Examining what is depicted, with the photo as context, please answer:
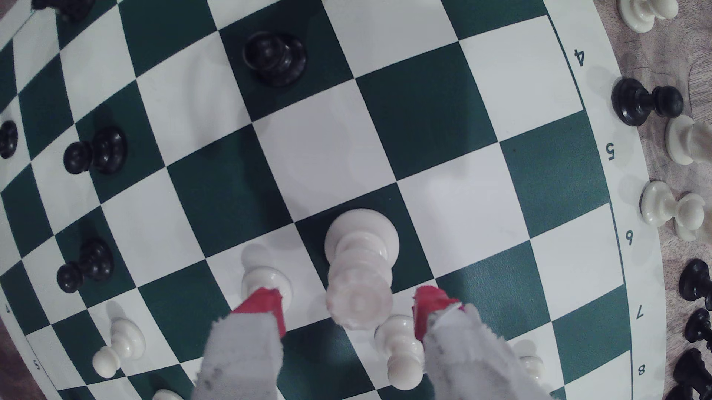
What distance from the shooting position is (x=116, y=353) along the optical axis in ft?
0.487

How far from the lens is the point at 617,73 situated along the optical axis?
0.143 m

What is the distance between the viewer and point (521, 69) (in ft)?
0.471

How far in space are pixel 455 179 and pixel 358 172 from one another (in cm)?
3.2

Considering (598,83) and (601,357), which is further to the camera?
(601,357)

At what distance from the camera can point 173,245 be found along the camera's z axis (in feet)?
0.515

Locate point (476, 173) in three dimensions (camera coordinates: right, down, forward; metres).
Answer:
(0.034, -0.012, 0.151)

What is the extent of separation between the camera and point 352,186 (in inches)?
6.00

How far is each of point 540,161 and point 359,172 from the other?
2.48 inches

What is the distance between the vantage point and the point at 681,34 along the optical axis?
0.138m

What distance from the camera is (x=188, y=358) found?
0.551 feet

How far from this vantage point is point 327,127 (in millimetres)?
148

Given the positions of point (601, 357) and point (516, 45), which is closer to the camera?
point (516, 45)

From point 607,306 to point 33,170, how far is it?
261 millimetres

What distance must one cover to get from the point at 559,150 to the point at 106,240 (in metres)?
0.178

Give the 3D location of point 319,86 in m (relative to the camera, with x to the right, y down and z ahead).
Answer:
(-0.018, -0.040, 0.145)

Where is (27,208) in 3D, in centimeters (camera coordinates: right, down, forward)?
(-16.5, 0.0, 15.4)

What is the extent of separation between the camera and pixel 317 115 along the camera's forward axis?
147 millimetres

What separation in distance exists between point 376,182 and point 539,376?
0.104 meters

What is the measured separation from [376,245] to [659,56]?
13.8 centimetres
